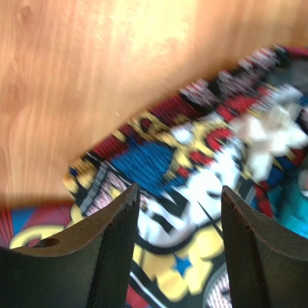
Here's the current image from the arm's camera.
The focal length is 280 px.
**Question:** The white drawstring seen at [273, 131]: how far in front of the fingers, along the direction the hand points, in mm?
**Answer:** 47 mm

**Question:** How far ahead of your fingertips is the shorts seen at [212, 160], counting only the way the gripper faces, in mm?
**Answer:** 34 mm

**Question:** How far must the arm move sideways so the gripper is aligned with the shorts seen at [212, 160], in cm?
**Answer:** 2.1 cm right

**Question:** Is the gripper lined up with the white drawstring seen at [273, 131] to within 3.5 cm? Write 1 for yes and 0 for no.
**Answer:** 0

